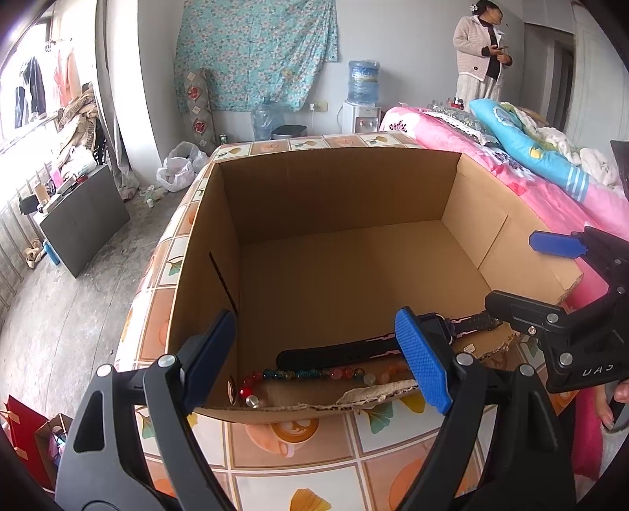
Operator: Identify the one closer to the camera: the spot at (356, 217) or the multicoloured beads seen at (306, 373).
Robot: the multicoloured beads seen at (306, 373)
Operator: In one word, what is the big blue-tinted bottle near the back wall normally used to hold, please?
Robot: Water
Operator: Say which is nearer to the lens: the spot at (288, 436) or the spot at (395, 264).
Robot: the spot at (288, 436)
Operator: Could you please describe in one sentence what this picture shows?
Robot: Black gripper arms with blue pads reach towards an open cardboard box holding a string of beads and a dark strap-like item, on a tiled-pattern surface in a room with pink bedding and a person standing at the back.
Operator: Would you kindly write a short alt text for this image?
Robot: An open cardboard box with beads inside, seen between black and blue grippers in a lived-in room.
